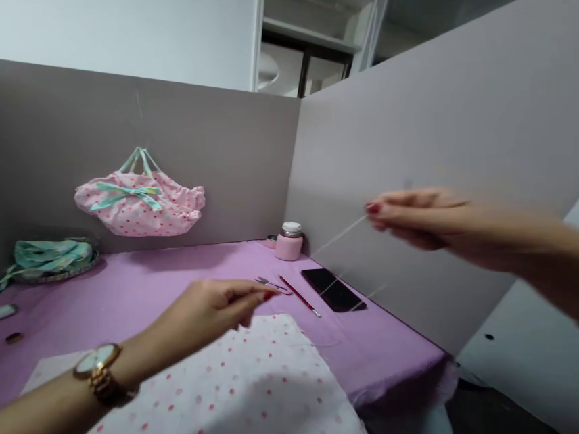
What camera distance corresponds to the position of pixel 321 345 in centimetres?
36.4

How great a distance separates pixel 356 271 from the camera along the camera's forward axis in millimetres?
606

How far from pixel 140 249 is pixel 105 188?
33.7 cm

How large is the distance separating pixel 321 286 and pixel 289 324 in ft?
0.566

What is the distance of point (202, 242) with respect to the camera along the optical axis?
71.4 centimetres

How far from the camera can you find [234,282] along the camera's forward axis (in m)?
0.184

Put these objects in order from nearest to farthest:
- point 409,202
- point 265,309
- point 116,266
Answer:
point 409,202 < point 265,309 < point 116,266

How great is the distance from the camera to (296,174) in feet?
2.392

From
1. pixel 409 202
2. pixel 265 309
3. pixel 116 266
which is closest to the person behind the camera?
pixel 409 202

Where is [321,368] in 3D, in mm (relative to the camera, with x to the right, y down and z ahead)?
(47, 306, 320)

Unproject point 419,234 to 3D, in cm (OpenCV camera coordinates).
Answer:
(9.9, 1.9, 19.1)

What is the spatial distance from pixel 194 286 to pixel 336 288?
44.8 centimetres

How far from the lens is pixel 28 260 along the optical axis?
38.4 cm

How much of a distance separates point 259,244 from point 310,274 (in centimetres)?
23.8

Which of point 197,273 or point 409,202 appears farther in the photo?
point 197,273

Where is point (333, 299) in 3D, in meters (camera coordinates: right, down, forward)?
(0.095, 0.250, 0.498)

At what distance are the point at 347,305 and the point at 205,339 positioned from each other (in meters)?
0.401

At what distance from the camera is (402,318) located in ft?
1.802

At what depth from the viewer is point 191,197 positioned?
535 mm

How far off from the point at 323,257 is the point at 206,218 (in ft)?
1.393

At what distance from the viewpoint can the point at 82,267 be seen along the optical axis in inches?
16.31

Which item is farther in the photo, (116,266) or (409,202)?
(116,266)
